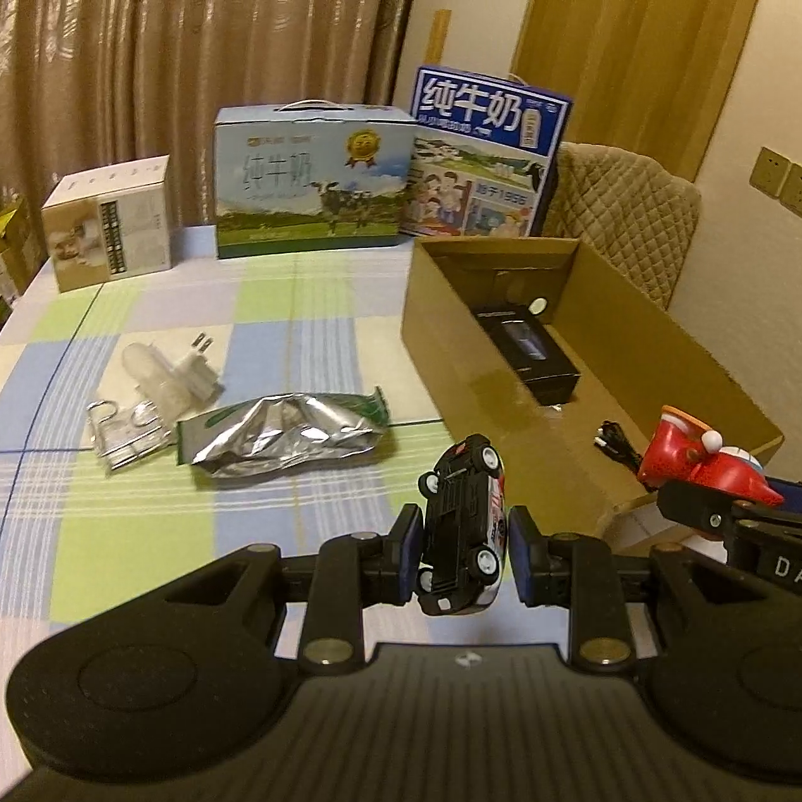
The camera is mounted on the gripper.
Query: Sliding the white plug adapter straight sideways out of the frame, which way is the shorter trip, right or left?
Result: Left.
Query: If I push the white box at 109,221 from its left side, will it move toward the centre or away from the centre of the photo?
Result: Toward the centre.
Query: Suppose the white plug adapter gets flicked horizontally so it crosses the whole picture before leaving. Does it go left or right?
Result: Right.
